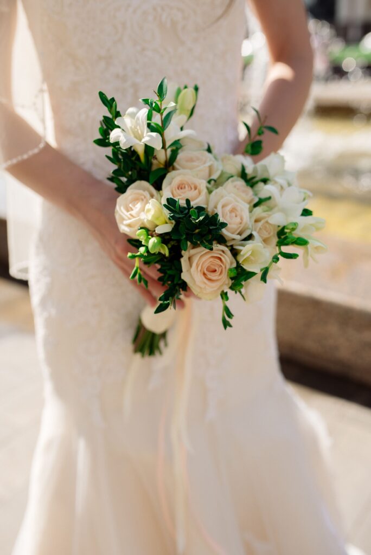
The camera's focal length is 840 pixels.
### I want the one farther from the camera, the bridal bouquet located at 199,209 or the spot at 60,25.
the spot at 60,25

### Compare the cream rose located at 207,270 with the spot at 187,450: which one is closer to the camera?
the cream rose located at 207,270

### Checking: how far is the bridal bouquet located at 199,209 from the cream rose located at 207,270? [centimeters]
roughly 7.5 centimetres

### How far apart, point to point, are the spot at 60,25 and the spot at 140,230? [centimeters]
roughly 36.8 centimetres

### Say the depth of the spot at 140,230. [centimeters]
roughly 100.6 centimetres

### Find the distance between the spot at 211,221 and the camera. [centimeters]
roughly 99.5 centimetres

